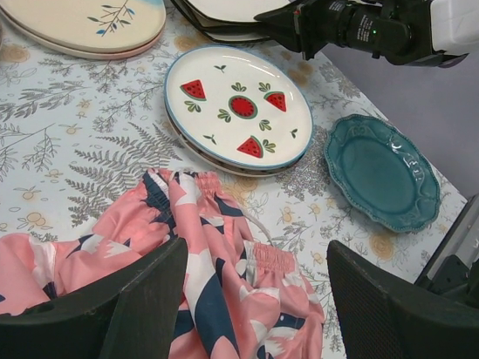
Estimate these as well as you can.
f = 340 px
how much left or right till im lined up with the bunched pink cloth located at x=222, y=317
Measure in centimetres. 2.3 left
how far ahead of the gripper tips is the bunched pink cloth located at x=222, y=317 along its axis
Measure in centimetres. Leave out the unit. 0.8
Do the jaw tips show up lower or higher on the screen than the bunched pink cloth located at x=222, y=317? higher
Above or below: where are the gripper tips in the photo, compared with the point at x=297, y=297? above
